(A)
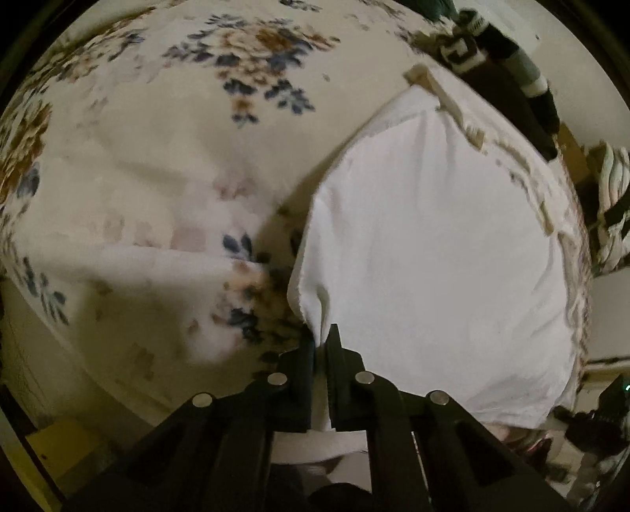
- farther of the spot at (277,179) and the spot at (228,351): the spot at (277,179)
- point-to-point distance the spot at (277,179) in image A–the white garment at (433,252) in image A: 12.6 centimetres
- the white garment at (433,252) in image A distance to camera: 17.3 centimetres
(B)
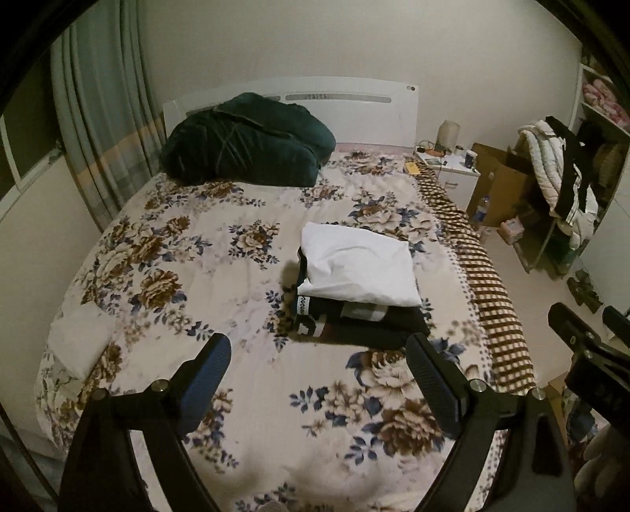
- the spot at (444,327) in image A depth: 16.7 centimetres
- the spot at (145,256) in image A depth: 11.3 centimetres
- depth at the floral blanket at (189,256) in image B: 69.6 centimetres
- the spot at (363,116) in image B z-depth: 120.4 centimetres
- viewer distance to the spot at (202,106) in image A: 14.0 centimetres
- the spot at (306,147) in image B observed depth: 95.2 centimetres
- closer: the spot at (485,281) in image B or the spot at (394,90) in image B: the spot at (485,281) in image B
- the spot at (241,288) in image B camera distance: 62.7 centimetres
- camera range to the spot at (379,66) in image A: 19.6 centimetres
